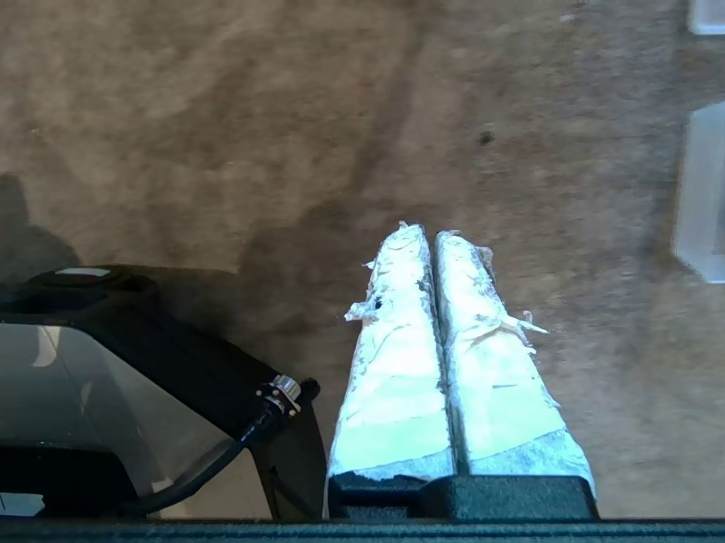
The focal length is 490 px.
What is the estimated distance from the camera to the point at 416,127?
53.6 centimetres

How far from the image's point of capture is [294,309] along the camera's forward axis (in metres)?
0.598

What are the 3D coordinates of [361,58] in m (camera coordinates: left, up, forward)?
(0.001, 0.228, 0.524)

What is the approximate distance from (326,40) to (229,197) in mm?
205

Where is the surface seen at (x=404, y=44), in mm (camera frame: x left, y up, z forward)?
(-45, 241, 517)

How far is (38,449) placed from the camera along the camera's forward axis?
0.435 meters

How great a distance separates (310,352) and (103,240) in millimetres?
281

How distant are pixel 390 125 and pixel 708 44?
1.131 feet

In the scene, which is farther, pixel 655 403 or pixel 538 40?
pixel 655 403

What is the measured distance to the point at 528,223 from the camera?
551 mm

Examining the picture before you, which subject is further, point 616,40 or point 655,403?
point 655,403

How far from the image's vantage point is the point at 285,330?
1.987ft

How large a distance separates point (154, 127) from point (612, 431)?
66.9 cm

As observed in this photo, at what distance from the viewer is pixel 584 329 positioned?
57.6cm

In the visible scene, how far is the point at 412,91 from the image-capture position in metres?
0.528

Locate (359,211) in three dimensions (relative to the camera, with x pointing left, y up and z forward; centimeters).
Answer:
(0.3, 6.9, 56.4)

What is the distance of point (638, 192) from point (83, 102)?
630 millimetres

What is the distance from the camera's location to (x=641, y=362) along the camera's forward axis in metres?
0.582

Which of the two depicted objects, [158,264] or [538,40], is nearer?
[538,40]

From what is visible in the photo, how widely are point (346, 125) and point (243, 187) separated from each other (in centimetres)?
13.8

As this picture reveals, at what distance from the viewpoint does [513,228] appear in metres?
0.554
